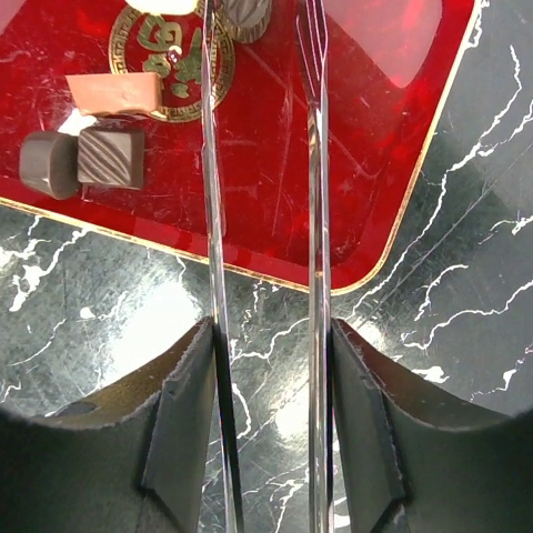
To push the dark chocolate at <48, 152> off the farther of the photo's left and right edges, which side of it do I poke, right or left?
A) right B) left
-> B
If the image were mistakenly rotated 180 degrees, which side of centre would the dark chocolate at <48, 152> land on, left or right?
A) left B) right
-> B
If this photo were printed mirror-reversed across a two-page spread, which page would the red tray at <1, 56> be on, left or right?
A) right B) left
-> A
